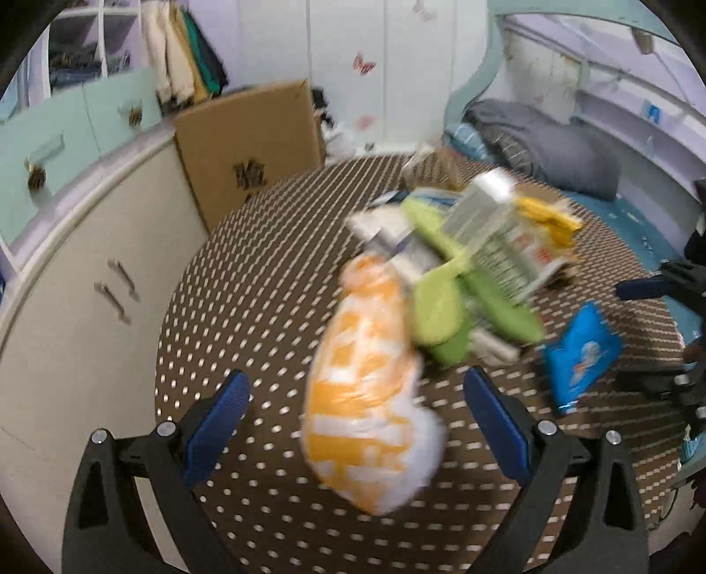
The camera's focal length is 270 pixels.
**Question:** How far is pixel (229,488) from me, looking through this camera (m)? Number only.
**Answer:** 0.107

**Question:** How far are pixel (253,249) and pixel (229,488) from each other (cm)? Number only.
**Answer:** 20.0

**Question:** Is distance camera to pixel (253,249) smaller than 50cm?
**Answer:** yep

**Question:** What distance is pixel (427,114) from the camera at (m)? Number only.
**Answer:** 1.295

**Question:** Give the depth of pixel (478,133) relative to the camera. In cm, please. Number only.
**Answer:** 118.4

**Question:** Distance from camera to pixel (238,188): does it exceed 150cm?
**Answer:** nope

